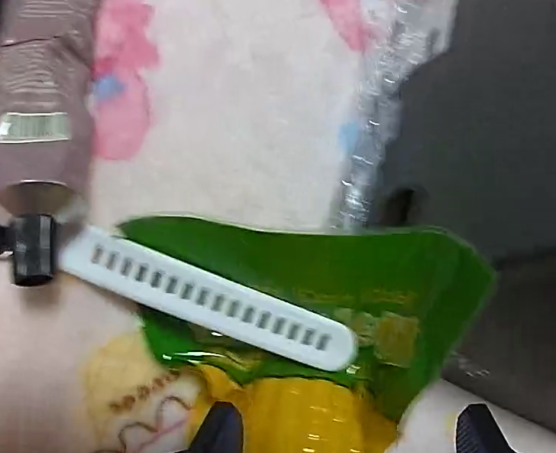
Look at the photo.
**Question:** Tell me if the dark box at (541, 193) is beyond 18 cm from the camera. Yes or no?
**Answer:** no

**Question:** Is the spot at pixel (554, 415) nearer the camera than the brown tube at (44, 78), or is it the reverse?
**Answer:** brown tube at (44, 78)

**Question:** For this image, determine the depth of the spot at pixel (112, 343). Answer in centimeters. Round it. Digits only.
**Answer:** 13

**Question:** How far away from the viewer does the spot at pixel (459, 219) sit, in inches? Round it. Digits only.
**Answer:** 6

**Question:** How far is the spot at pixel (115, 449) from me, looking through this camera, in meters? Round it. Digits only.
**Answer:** 0.13

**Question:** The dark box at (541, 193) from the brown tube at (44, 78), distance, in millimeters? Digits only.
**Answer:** 146

